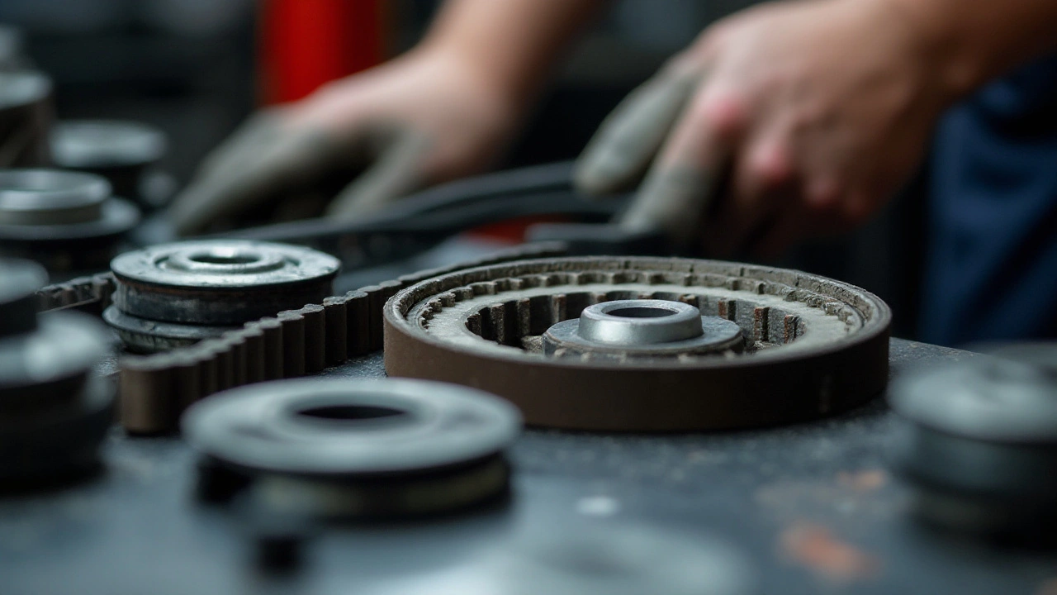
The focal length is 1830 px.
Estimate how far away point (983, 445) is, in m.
0.391
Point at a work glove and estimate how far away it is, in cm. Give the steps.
Pixel: (353, 136)
Opposite edges: (176, 200), (505, 98)
Apparent size = √((505 - 176)² + (200 - 98)²) = 344 px
Physical size ≈ 18.8 cm
Depth = focal length × physical size / apparent size = 1830 × 18.8 / 344 = 100.0 cm
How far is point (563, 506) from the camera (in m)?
0.419
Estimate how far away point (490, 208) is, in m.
0.759
